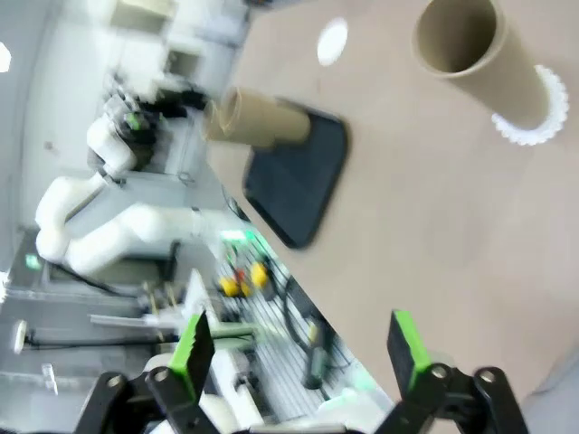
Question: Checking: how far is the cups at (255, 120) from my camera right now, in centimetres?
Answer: 56.0 cm

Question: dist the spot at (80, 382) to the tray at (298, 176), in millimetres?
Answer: 3137 mm

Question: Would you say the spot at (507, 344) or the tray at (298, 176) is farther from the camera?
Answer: the tray at (298, 176)

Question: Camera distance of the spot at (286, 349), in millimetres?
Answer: 868 mm

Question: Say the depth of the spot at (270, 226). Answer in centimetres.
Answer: 71.8 cm

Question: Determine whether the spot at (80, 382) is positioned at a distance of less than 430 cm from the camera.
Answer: yes

